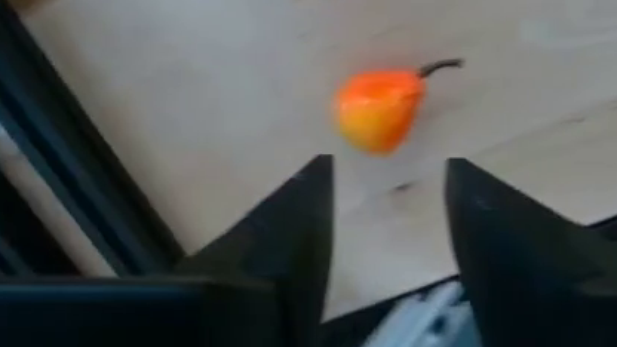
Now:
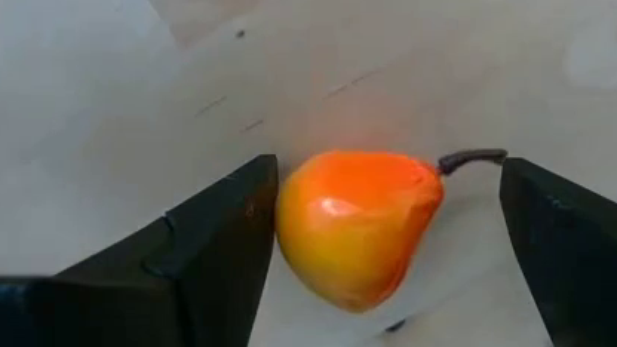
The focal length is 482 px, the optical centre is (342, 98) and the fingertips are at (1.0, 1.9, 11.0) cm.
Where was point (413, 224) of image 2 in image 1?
[404, 105]
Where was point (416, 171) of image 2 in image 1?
[406, 78]
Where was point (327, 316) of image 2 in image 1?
[356, 157]
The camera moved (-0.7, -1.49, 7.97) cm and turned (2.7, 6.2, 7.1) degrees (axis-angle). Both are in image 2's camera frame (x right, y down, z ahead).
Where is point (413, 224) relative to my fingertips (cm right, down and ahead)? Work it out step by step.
Match in image 1: (404, 105)
Lens distortion: small
With the camera's turn undone = (404, 105) rotated by (-2.7, -6.2, -7.1) degrees = (353, 123)
Disparity in y = 123 - 224 = -101 px
Pixels from centre = 123 - 98 = 25 px
Depth = (focal length * move down - pixels from centre * move ahead) / disparity = (482 * (-1.49) - 25 * 7.97) / (-101) = (-718.18 - 199.25) / (-101) = -917.43 / (-101) = 9.1 cm
Right of the camera = (x - centre x) * depth / focal length = (413 - 342) * 9.1 / 482 = 1.3 cm
Down from the camera = (y - centre y) * depth / focal length = (224 - 98) * 9.1 / 482 = 2.4 cm
From the fingertips = (right, down, depth) - fingertips = (1.3, 2.4, 9.1) - (1.0, 1.9, 11.0) = (0.3, 0.5, -1.9) cm
Would closing now pinch that exact spot? yes
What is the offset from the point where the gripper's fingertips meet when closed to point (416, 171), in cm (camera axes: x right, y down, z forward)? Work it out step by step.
Match in image 1: (406, 78)
Lens distortion: small
With the camera's turn undone = (406, 78) rotated by (-2.7, -6.2, -7.1) degrees = (352, 96)
Disparity in y = 96 - 171 = -75 px
Pixels from centre = 96 - 98 = -2 px
Depth = (focal length * move down - pixels from centre * move ahead) / disparity = (482 * (-1.49) - (-2) * 7.97) / (-75) = (-718.18 - (-15.94)) / (-75) = -702.24 / (-75) = 9.4 cm
Right of the camera = (x - centre x) * depth / focal length = (416 - 342) * 9.4 / 482 = 1.4 cm
Down from the camera = (y - centre y) * depth / focal length = (171 - 98) * 9.4 / 482 = 1.4 cm
From the fingertips = (right, down, depth) - fingertips = (1.4, 1.4, 9.4) - (1.0, 1.9, 11.0) = (0.4, -0.5, -1.6) cm
Would closing now pinch that exact spot? yes
